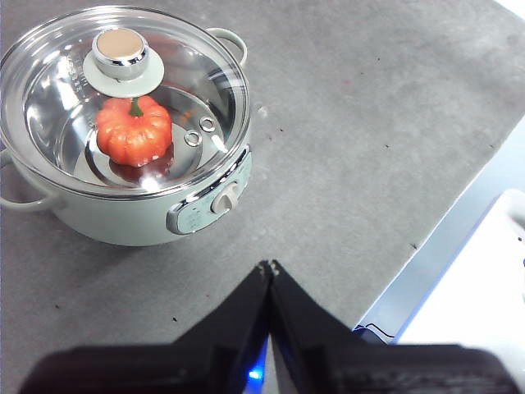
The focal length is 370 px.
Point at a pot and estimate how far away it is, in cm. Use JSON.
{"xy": [148, 201], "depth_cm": 33.8}
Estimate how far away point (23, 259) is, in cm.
42.3
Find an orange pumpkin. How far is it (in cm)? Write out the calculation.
Location: (133, 131)
Edge pixels: (96, 134), (171, 129)
Apparent span = √((171 - 96)² + (134 - 129)²) = 75 px
Physical span ≈ 7.7 cm
Distance from the camera = focal length × physical span / apparent span = 370 × 7.7 / 75 = 38.0 cm
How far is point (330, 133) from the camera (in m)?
0.568
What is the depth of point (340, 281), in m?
0.462
